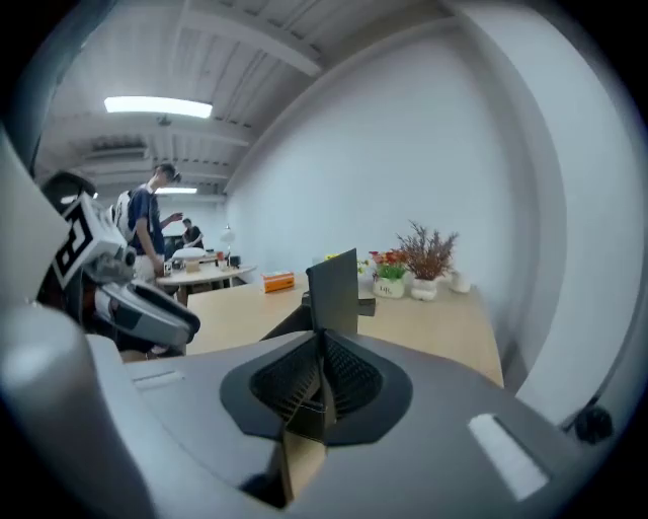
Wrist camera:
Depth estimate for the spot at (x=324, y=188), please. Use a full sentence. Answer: The spot at (x=324, y=188) appears at a camera distance of 1239 mm.
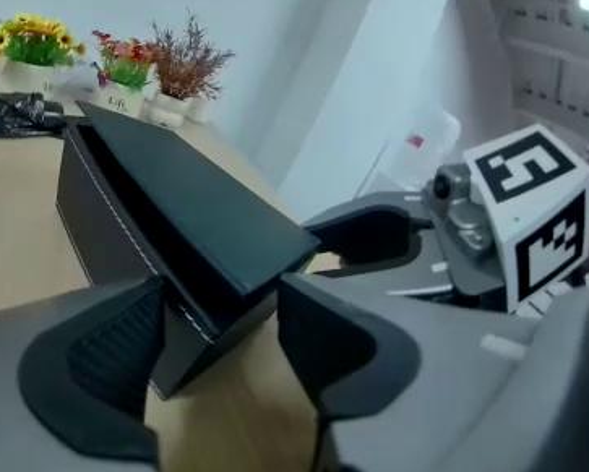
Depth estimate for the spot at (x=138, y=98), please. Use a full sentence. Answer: The spot at (x=138, y=98) appears at a camera distance of 420 mm.
